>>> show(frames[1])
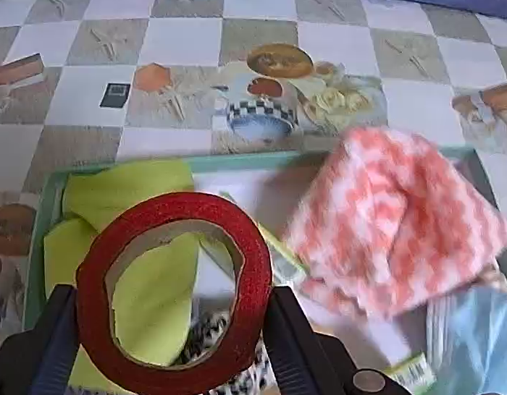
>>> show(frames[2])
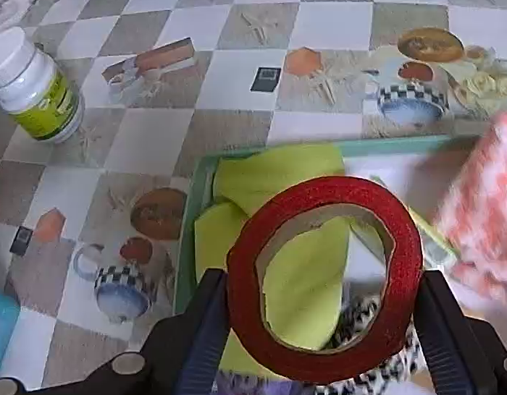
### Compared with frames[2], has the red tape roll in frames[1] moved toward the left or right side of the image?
Left

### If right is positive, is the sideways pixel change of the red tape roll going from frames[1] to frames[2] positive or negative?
Positive

